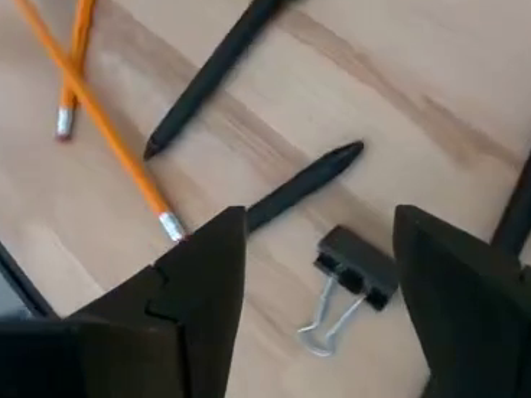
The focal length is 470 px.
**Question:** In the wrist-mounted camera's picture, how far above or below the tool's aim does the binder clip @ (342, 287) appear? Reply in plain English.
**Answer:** Estimate: 6.8 cm down.

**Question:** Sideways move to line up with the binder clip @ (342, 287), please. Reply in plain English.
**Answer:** 1.8 cm to the right or so.

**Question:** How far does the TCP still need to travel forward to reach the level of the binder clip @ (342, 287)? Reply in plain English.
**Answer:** Around 6.4 cm forward.

